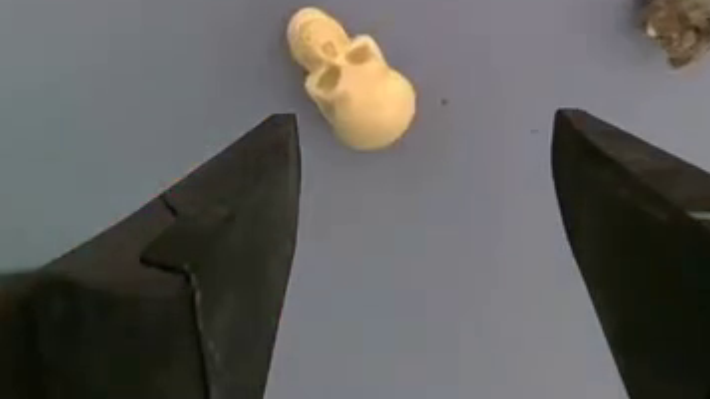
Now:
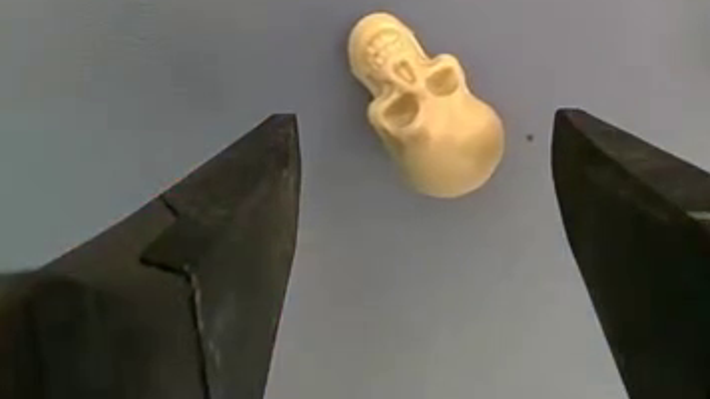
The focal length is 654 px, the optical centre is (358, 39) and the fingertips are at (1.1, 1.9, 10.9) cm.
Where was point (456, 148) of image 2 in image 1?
[375, 108]
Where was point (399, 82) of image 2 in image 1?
[325, 58]
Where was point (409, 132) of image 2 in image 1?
[335, 96]
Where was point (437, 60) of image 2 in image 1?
[356, 39]
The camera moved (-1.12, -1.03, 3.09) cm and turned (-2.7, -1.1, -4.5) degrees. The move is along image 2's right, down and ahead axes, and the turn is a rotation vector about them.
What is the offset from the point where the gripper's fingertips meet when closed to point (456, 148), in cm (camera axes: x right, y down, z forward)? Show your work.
In image 1: (375, 108)
Lens distortion: small
Without the rotation = (375, 108) rotated by (2.7, 1.1, 4.5) degrees = (383, 79)
Disparity in x = 383 - 456 = -73 px
Pixels from centre = 383 - 358 = 25 px
Depth = (focal length * move right - pixels from centre * move ahead) / disparity = (654 * (-1.12) - 25 * 3.09) / (-73) = (-732.48 - 77.25) / (-73) = -809.73 / (-73) = 11.1 cm
Right of the camera = (x - centre x) * depth / focal length = (456 - 358) * 11.1 / 654 = 1.7 cm
Down from the camera = (y - centre y) * depth / focal length = (148 - 39) * 11.1 / 654 = 1.8 cm
From the fingertips = (right, down, depth) - fingertips = (1.7, 1.8, 11.1) - (1.1, 1.9, 10.9) = (0.6, -0.1, 0.2) cm
Between the fingers? yes
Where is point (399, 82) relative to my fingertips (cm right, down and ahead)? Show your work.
In image 1: (325, 58)
Lens distortion: small
Without the rotation = (325, 58) rotated by (2.7, 1.1, 4.5) degrees = (337, 25)
Disparity in x = 337 - 399 = -62 px
Pixels from centre = 337 - 358 = -21 px
Depth = (focal length * move right - pixels from centre * move ahead) / disparity = (654 * (-1.12) - (-21) * 3.09) / (-62) = (-732.48 - (-64.89)) / (-62) = -667.59 / (-62) = 10.8 cm
Right of the camera = (x - centre x) * depth / focal length = (399 - 358) * 10.8 / 654 = 0.7 cm
Down from the camera = (y - centre y) * depth / focal length = (82 - 39) * 10.8 / 654 = 0.7 cm
From the fingertips = (right, down, depth) - fingertips = (0.7, 0.7, 10.8) - (1.1, 1.9, 10.9) = (-0.4, -1.2, -0.1) cm
Between the fingers? maybe
